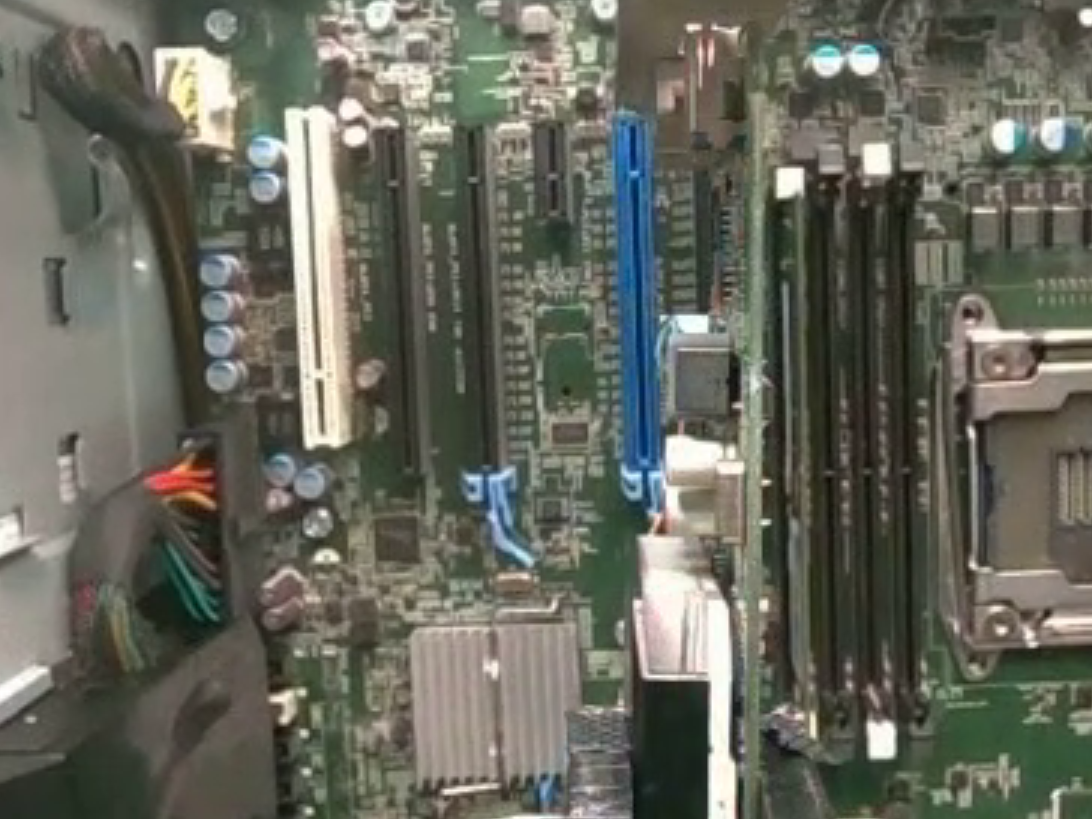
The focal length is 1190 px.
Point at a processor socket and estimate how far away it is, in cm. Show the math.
Pixel: (1078, 436)
Endpoints: (1075, 331), (1084, 646)
Size in the image = √((1084 − 1075)² + (646 − 331)²) = 315 px
Real size ≈ 8.4 cm
Depth = focal length × real size / size in the image = 1190 × 8.4 / 315 = 31.7 cm
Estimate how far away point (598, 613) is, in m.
0.317
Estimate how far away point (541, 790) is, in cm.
31.8
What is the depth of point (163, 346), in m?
0.305
